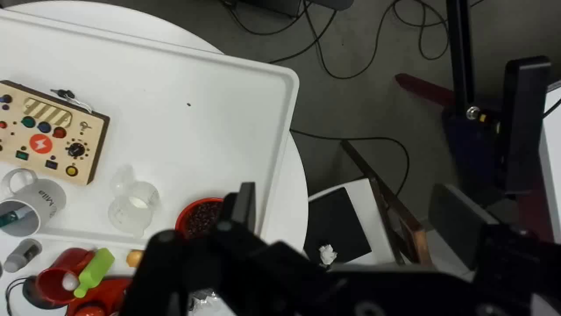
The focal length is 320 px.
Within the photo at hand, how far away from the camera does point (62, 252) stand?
70.0 centimetres

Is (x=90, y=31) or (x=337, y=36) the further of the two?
(x=337, y=36)

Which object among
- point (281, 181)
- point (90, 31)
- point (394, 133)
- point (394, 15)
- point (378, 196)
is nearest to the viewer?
point (90, 31)

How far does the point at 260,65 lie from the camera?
629mm

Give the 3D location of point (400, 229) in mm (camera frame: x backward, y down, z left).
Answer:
(-1193, 262, -442)

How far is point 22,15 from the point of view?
0.56m

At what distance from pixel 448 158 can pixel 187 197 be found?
133.9 centimetres

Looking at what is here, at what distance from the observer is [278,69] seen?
0.64 meters

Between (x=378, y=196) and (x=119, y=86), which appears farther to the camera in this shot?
(x=378, y=196)

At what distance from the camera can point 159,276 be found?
0.09 meters

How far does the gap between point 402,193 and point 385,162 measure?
196 millimetres

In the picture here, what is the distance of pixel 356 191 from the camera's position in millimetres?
1082

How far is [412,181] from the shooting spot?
5.205ft

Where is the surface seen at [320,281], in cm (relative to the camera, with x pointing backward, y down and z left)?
(-8.4, 3.2, -1.0)

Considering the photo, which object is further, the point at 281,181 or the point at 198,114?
the point at 281,181

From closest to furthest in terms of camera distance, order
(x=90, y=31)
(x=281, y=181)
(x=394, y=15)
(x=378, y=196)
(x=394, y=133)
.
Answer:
(x=90, y=31), (x=281, y=181), (x=378, y=196), (x=394, y=15), (x=394, y=133)

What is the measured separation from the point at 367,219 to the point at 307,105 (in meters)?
0.58

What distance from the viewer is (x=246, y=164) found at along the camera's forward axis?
68.9cm

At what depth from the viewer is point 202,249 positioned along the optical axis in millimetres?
111

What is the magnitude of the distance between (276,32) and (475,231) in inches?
52.55

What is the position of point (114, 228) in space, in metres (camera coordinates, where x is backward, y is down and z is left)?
(-0.706, 0.153, 0.366)

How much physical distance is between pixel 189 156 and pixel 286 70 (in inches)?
10.48

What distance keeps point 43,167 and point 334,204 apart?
2.618 ft
